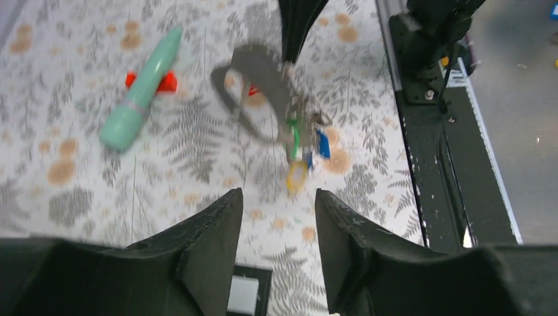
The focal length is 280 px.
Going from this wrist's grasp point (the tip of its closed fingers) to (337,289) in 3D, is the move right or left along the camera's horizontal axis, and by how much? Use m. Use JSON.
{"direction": "right", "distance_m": 0.021}

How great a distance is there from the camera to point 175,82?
473 mm

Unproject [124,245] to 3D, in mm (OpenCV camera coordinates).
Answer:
(-209, 114, 378)

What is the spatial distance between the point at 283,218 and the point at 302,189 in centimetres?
5.1

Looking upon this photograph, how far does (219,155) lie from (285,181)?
10.8cm

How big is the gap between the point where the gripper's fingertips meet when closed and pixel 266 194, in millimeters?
259

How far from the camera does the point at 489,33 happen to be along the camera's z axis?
1.731 ft

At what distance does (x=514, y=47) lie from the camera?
51.4 cm

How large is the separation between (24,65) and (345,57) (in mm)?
577

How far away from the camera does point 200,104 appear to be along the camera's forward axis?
0.47 meters

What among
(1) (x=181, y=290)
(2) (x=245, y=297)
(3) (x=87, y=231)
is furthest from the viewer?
(3) (x=87, y=231)

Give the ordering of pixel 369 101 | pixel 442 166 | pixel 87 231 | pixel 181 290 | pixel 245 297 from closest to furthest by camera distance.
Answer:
pixel 181 290, pixel 245 297, pixel 87 231, pixel 442 166, pixel 369 101

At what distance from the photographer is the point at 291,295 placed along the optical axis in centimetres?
35.4

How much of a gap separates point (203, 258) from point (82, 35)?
628 mm

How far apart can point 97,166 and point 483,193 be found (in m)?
0.57

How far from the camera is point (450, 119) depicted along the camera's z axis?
0.45 m

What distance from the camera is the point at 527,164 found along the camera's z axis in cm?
42.2

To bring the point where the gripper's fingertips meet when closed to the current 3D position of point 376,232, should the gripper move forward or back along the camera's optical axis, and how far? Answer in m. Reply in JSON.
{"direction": "back", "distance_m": 0.061}

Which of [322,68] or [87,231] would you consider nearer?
[87,231]

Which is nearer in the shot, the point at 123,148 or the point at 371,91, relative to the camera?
the point at 123,148

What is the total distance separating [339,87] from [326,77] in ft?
0.10

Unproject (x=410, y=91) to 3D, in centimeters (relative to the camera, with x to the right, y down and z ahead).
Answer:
(21.6, -11.6, 46.8)

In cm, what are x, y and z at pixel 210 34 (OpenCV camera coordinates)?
(-13.1, -23.8, 52.9)

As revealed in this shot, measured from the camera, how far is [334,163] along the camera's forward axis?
426 millimetres

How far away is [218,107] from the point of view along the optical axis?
1.525 ft

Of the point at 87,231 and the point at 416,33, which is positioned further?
the point at 416,33

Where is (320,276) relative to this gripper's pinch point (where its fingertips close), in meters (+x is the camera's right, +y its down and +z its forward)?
(0.053, 0.129, 0.214)
